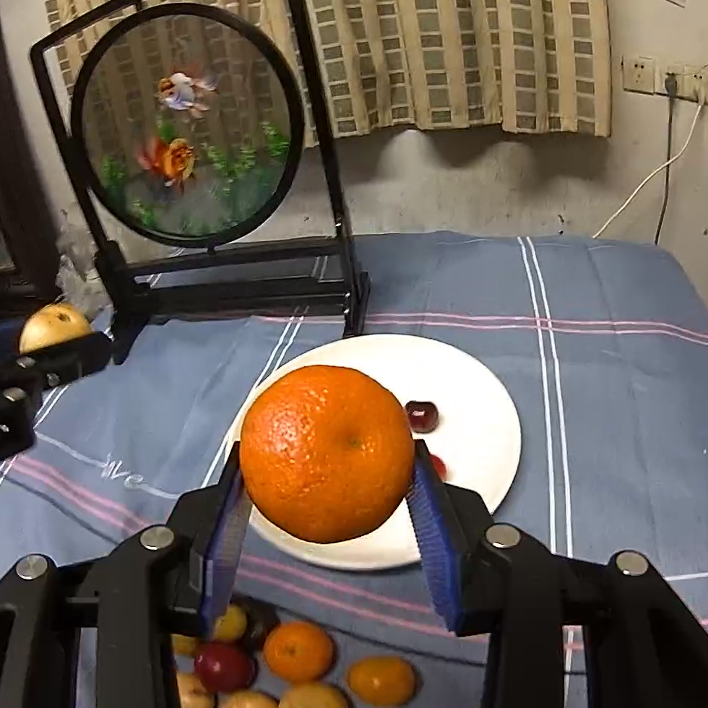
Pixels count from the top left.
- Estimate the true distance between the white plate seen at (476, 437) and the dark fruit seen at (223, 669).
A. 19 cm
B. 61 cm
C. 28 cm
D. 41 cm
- C
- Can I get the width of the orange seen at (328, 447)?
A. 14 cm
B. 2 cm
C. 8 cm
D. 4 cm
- D
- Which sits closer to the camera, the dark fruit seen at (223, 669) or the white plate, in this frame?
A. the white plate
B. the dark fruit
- B
